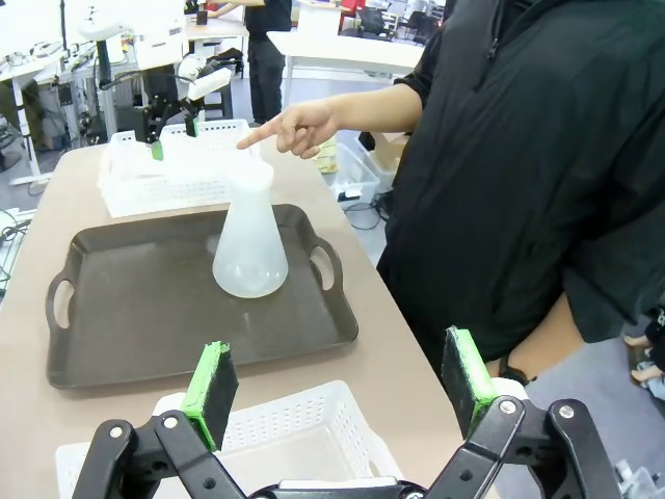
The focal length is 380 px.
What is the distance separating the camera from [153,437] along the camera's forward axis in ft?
0.28

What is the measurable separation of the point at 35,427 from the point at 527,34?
71.1 cm

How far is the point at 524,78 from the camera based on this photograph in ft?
1.07

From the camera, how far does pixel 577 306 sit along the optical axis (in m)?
0.35

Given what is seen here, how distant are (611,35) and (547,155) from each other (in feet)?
0.50

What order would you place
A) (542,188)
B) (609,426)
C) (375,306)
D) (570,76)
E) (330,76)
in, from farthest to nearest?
1. (330,76)
2. (609,426)
3. (375,306)
4. (542,188)
5. (570,76)

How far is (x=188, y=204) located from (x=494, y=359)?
1.817 feet

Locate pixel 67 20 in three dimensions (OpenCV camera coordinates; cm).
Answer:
(-173.2, -153.9, 163.6)

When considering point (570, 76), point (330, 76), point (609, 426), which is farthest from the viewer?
point (330, 76)

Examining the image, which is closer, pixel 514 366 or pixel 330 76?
pixel 514 366

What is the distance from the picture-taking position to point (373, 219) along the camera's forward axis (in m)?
2.12

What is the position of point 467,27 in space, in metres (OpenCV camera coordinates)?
(0.167, -0.288, 0.391)

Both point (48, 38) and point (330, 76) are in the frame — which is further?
point (330, 76)

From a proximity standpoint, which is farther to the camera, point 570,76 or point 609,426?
point 609,426

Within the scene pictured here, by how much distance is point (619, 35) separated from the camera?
0.24 metres

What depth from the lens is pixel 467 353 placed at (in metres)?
0.11

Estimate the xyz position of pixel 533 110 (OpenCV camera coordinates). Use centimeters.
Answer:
(20.2, -14.8, 32.4)

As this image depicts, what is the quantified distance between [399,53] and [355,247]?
5.935ft

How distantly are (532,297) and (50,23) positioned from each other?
289.6 centimetres

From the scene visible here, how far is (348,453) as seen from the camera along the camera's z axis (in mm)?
344

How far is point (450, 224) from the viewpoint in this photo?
1.485 feet

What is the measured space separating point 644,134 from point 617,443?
1.67m

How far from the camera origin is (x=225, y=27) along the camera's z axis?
2060 millimetres
